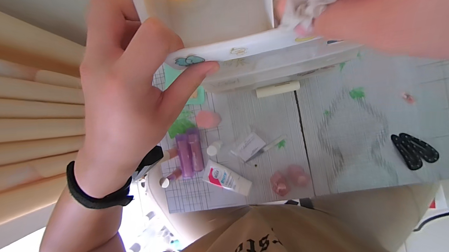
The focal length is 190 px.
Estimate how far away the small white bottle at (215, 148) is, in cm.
35.6
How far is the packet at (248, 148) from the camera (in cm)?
37.8
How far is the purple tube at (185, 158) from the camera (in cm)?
39.2
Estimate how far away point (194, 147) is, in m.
0.374
